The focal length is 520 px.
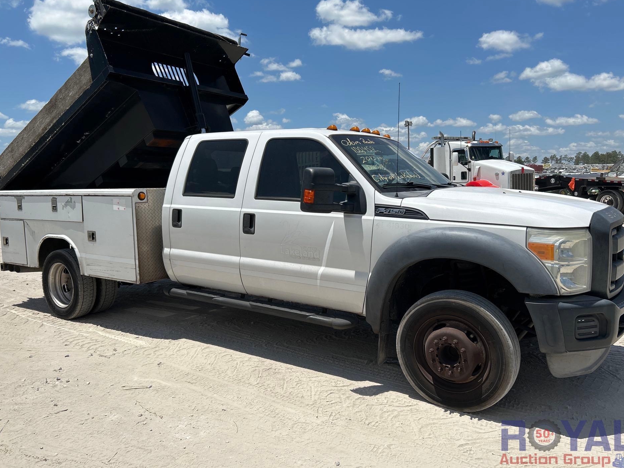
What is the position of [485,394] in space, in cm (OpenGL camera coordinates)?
(119, -110, -358)

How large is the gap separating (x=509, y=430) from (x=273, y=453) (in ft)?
5.21

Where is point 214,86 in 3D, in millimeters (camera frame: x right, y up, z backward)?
(-1251, 1895, -6717)

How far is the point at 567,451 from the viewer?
323cm

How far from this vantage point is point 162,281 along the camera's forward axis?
8131 mm

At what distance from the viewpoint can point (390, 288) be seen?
3928 mm

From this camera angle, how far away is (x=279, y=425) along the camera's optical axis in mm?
3580

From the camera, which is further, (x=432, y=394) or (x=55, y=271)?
(x=55, y=271)

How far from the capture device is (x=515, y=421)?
3.61m

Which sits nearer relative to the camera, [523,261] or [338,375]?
[523,261]

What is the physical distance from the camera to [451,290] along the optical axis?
12.2 feet

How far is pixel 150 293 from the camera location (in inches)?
297

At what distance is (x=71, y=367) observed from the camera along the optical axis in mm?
4689

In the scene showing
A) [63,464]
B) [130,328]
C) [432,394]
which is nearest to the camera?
[63,464]

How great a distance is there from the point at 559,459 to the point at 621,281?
1.41 meters

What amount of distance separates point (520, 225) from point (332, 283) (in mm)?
1523

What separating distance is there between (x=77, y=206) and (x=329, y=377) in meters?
3.45

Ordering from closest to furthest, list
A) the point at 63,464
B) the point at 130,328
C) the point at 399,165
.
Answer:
1. the point at 63,464
2. the point at 399,165
3. the point at 130,328

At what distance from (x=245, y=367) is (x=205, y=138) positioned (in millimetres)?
2255

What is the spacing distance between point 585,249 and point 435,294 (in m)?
1.02

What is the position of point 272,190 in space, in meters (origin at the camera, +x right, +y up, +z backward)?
(-0.35, 0.39, -4.63)

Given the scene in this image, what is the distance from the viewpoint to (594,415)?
3642mm

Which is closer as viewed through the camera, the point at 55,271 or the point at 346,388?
the point at 346,388
